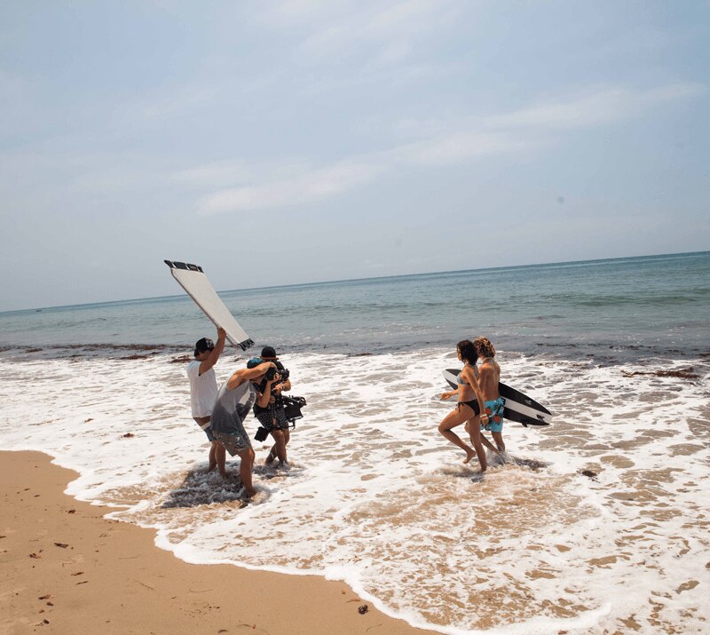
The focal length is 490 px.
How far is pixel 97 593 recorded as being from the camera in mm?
3836

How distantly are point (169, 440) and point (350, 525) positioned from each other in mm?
4518

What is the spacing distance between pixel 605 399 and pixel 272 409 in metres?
6.52

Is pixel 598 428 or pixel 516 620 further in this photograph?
pixel 598 428

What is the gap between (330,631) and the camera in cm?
338

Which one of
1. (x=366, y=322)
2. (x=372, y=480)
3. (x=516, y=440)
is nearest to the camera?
(x=372, y=480)

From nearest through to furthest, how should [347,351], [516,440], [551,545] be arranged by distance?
[551,545] → [516,440] → [347,351]

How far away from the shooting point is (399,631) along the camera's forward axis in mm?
3363

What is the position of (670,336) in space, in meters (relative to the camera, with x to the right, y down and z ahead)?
(10.17, 0.60, 15.77)

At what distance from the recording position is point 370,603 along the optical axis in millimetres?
3658

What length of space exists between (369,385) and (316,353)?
21.7 feet

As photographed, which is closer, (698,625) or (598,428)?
(698,625)

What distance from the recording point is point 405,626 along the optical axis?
3402 mm

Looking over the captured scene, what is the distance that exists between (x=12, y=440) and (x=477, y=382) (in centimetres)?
818

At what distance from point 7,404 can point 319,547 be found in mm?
11102

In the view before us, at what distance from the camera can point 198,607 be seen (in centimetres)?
363

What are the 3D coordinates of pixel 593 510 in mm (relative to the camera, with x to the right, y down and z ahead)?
(2414, 1951, 4953)

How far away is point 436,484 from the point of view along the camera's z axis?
5844 mm

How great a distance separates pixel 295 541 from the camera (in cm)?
465

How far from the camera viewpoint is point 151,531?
497 centimetres

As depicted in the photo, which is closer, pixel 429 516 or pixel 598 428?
pixel 429 516

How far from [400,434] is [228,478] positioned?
288 cm

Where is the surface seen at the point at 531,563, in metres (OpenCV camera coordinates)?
(1.47, 2.04, 4.07)
